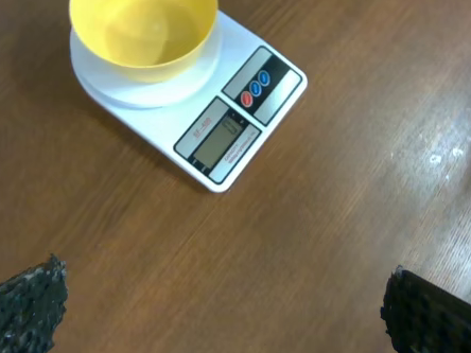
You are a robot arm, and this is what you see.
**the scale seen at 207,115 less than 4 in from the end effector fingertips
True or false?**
False

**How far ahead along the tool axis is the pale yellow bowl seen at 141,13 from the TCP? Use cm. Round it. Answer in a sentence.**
To be level with the pale yellow bowl seen at 141,13, the gripper must still advance 28 cm.

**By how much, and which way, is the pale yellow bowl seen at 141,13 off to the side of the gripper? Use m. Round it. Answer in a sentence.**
To line the gripper up with the pale yellow bowl seen at 141,13, it needs to move 0.08 m left.

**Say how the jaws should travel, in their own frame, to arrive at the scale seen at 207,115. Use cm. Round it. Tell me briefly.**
Shift 2 cm left, 3 cm down and 24 cm forward.

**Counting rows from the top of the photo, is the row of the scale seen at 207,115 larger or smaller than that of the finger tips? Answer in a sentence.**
The row number is smaller for the scale seen at 207,115.

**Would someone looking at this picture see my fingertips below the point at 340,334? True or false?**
False.

